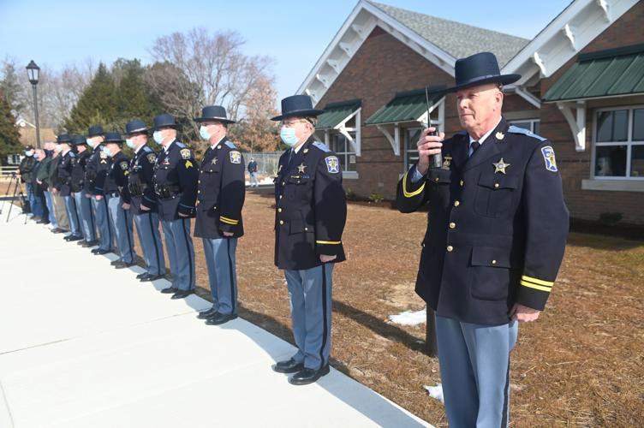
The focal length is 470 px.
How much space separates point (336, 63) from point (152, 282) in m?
13.4

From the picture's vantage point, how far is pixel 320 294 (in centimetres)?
366

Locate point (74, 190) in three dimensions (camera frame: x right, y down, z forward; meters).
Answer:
(-5.01, -0.48, 9.47)

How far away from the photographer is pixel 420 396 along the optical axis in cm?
334

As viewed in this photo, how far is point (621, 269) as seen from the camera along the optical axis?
6766 mm

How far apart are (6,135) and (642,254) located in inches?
1822

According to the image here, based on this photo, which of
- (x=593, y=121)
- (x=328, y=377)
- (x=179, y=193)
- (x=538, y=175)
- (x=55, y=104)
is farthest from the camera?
(x=55, y=104)

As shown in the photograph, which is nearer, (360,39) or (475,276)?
(475,276)

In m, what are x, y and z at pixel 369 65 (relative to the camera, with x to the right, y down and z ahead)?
(1.67, -5.22, 16.48)

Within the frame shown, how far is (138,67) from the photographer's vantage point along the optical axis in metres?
50.6

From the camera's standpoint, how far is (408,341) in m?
4.36

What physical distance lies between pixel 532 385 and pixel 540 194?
6.75ft

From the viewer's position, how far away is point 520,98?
11820 millimetres

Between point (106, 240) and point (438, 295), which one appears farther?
point (106, 240)

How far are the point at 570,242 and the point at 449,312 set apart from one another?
7724mm

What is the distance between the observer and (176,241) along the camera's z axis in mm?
5789

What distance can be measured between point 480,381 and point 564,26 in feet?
34.3

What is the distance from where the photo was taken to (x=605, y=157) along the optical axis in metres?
10.4

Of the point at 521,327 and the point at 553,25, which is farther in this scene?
the point at 553,25

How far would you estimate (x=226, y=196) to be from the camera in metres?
4.75

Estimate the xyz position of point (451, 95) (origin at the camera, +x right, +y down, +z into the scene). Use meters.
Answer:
(3.65, -3.34, 13.19)

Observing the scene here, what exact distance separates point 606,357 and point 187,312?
4119 mm

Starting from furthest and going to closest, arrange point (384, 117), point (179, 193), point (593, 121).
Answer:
point (384, 117)
point (593, 121)
point (179, 193)
